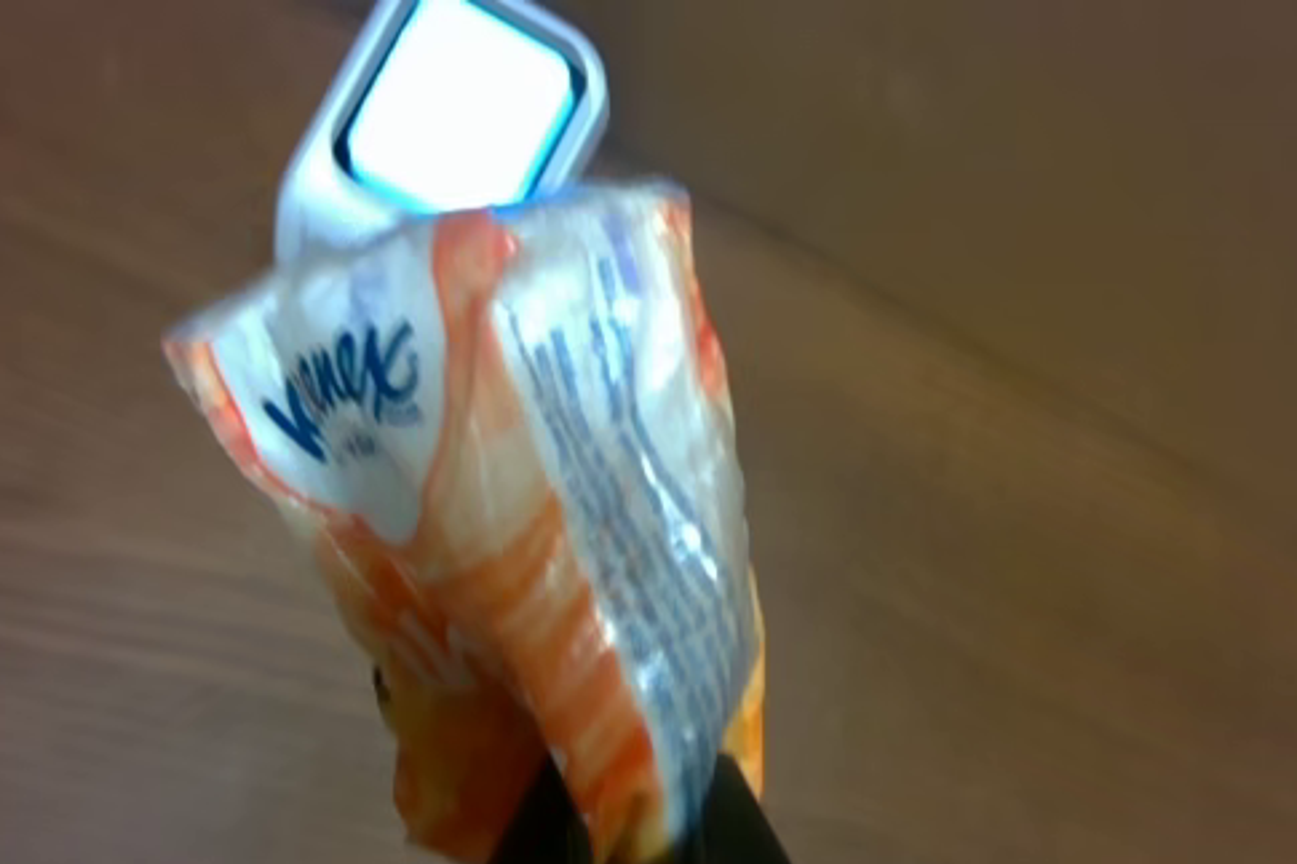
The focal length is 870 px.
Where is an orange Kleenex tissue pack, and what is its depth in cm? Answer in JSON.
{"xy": [455, 383], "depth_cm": 7.3}
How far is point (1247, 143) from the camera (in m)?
0.574
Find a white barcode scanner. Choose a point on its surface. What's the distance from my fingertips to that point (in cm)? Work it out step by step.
Where the fingertips would meet: pixel (664, 796), depth ~ 9.5 cm
White barcode scanner: pixel (463, 116), depth ~ 32.1 cm
Forward = object depth - fingertip depth = 32.1 - 9.5 = 22.6 cm
Right of the fingertips ~ -7.5 cm
Down from the fingertips ~ -16.9 cm
Straight-line distance = sqrt(forward**2 + right**2 + down**2) = sqrt(22.6**2 + (-7.5)**2 + (-16.9)**2) = 29.2 cm
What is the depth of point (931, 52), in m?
0.498
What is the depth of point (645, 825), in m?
0.076
